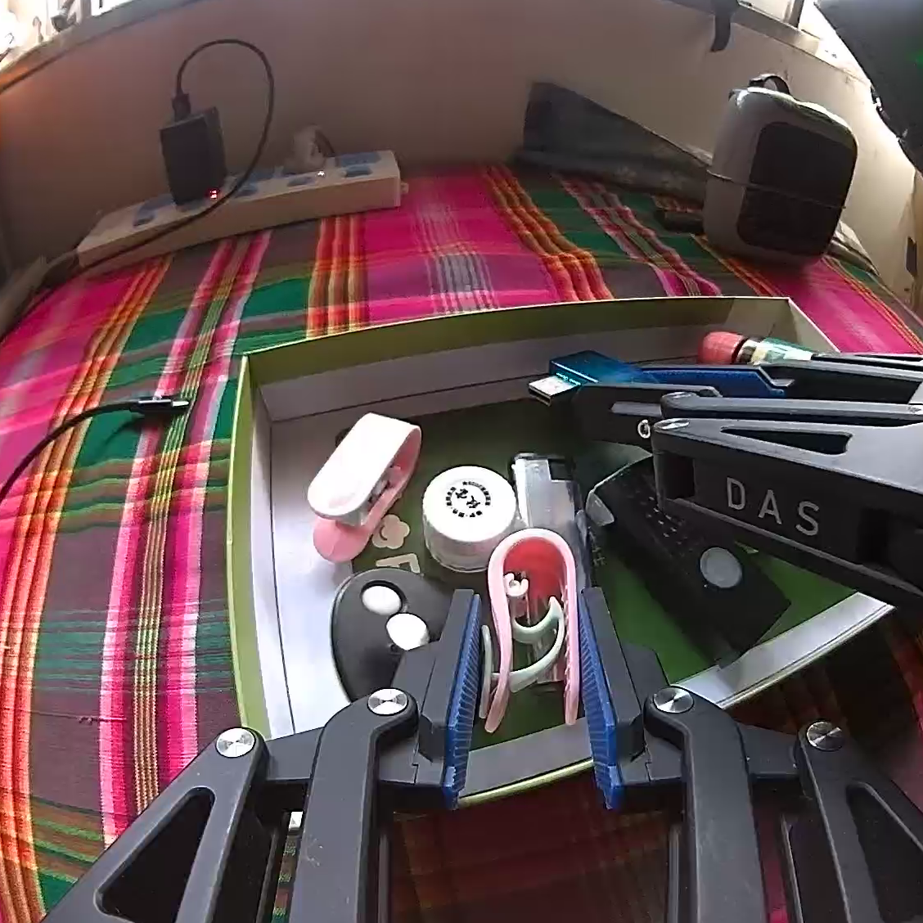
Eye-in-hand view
Work out the camera-relative left/right, up/down and forward/back move that takes the green-rimmed box located at column 458, row 374 to the spot where the pink-white clip located at column 367, row 470 is. Use cm. No need to be exact. 2 centimeters left, 4 centimeters down, 5 centimeters back
The white round cap located at column 472, row 514 is the goal: which vertical direction on screen gets the green-rimmed box located at column 458, row 374 there? down
Quick one: the white round cap located at column 472, row 514 narrower than 4.9 centimeters? (Y/N) Y
